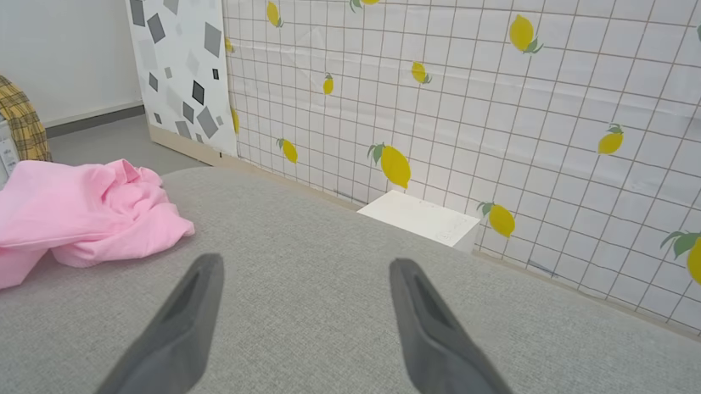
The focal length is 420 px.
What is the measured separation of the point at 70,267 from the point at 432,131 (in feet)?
2.427

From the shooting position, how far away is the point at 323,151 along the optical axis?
112.1 cm

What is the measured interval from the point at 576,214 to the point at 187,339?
0.858 meters

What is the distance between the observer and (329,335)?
296 millimetres

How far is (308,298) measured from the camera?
33.1 centimetres

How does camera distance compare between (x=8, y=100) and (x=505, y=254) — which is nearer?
(x=505, y=254)

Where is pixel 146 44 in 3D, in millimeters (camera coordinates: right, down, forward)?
(-706, -534, 1411)

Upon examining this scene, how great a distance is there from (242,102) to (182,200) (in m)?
0.810

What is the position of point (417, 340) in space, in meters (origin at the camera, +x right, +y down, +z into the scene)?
(0.014, 0.030, 0.087)

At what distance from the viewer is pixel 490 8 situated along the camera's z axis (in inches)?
30.81

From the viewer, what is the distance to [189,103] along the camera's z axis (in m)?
1.392

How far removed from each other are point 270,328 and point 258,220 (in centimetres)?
17.0

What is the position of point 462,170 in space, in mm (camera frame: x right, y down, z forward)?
(229, -52, 916)

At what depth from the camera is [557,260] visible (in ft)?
2.844

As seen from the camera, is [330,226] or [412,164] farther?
[412,164]

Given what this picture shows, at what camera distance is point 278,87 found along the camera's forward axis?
44.53 inches

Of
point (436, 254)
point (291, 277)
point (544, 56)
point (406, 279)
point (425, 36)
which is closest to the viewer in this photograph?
point (406, 279)

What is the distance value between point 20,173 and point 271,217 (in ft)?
0.856

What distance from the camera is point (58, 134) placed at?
170.2cm

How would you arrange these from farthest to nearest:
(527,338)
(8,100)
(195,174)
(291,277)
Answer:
(8,100) > (195,174) > (291,277) > (527,338)

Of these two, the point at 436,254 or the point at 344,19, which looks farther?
the point at 344,19

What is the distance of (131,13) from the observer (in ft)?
4.592

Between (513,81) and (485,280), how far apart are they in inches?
20.88
